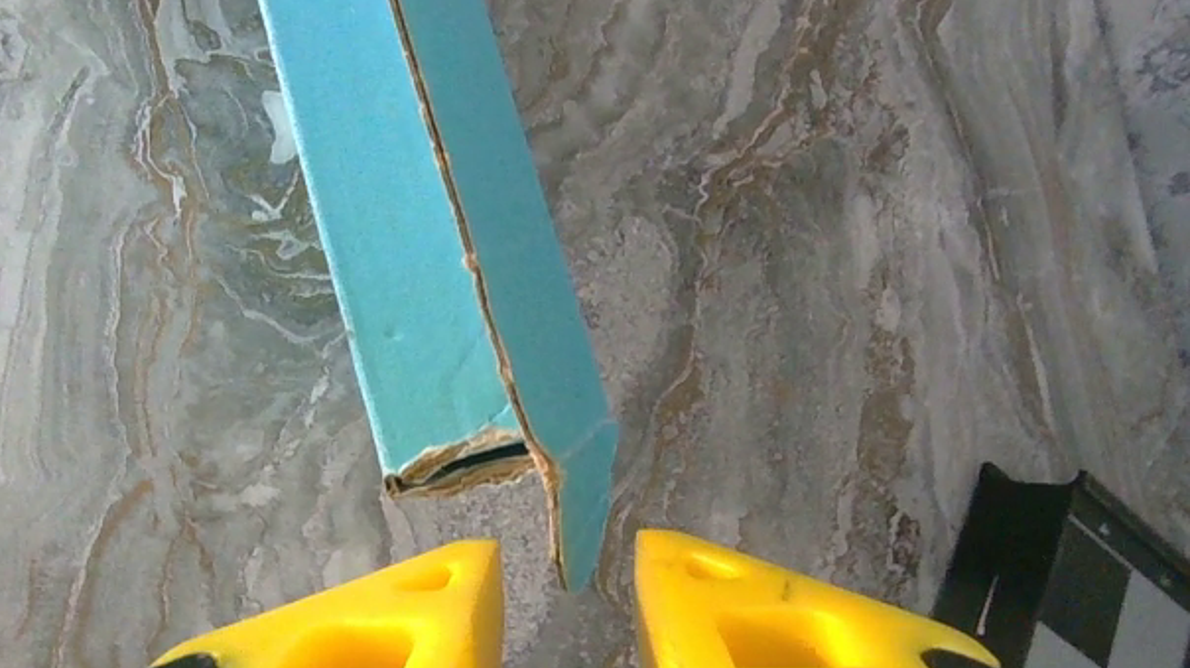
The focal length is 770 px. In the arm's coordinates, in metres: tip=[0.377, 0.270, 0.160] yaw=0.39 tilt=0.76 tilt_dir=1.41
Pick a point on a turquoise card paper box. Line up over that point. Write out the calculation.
Turquoise card paper box: at (477, 373)
Where the gripper would land: (350, 491)
Error right in the picture ≈ -0.010 m, ignoring height (the point only appears right of the landing spot because of the viewpoint)
Error up in the picture ≈ 0.025 m
Picture right, in the arm's axes = (cos(yaw), sin(yaw)) = (cos(0.39), sin(0.39)) = (0.925, 0.380)
Picture up, in the arm's axes = (-sin(yaw), cos(yaw)) = (-0.380, 0.925)
Move = error right * picture right + error up * picture up = -0.010 * (0.925, 0.380) + 0.025 * (-0.380, 0.925) = (-0.019, 0.019) m
Target = tip + move = (0.377, 0.270) + (-0.019, 0.019) = (0.358, 0.289) m
Distance to move = sqrt((-0.019)^2 + 0.019^2) = 0.027 m
Lined up before moving (within 0.02 m)? 0.027 >= 0.02, so no
